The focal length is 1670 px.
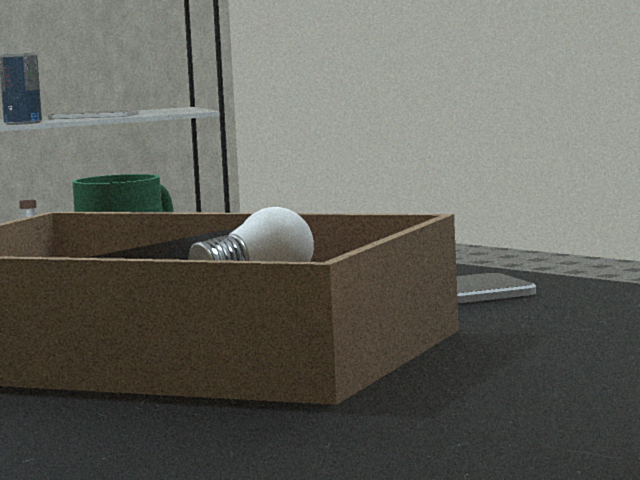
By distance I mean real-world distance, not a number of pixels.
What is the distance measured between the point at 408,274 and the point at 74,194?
1.471 feet

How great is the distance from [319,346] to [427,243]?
0.153m

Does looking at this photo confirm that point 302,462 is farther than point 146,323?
No

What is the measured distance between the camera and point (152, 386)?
92.6 cm

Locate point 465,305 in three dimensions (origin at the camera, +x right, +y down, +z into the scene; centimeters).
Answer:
(10.0, 4.5, 114.9)

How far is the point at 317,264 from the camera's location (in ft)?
2.868

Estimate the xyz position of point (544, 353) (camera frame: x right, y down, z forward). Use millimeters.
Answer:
(132, 67, 983)

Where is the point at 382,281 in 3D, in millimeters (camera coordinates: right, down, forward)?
(35, 23, 940)

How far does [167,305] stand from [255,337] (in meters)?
0.055

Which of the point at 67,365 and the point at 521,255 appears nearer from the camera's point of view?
the point at 67,365

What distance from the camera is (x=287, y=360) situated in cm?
89.0

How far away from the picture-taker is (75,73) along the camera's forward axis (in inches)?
211.49

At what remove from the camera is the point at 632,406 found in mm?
847

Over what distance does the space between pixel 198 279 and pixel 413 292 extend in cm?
14.7

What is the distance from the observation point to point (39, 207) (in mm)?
5210

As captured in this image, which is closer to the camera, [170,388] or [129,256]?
[170,388]

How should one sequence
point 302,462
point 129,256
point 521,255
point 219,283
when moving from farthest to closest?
point 521,255 → point 129,256 → point 219,283 → point 302,462

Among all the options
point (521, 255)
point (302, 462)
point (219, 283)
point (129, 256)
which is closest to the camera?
point (302, 462)

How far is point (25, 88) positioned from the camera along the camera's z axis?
9.430 feet

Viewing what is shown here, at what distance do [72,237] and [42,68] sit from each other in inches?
163.15

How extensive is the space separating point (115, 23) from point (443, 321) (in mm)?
4666

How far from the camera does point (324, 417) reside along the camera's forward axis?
0.855 metres

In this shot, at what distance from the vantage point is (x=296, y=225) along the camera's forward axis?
3.225 ft
